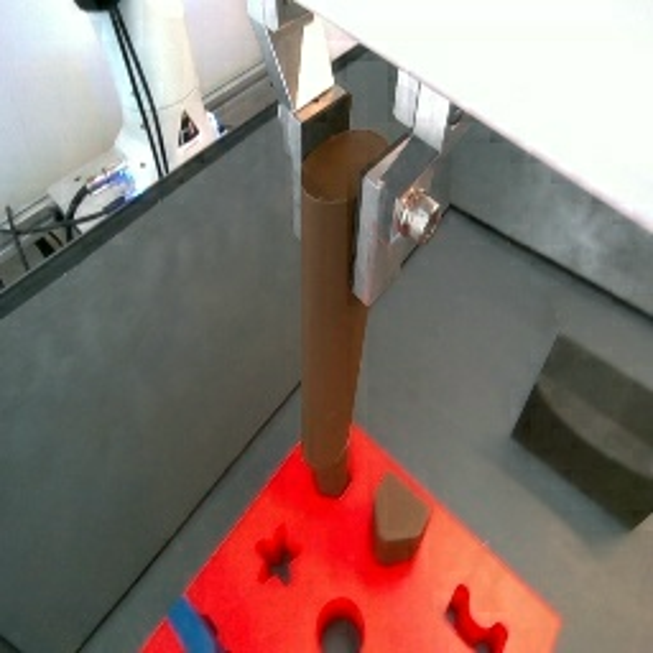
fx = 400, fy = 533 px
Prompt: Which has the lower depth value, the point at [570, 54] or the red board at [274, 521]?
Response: The point at [570, 54]

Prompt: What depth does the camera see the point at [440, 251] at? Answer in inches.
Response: 22.9 inches

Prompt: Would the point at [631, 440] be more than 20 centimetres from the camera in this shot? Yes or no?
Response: Yes

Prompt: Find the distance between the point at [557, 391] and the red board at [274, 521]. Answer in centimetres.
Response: 33.2 centimetres

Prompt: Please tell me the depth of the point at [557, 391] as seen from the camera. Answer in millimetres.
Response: 447 millimetres

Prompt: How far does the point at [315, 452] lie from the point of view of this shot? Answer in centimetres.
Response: 23.3 centimetres

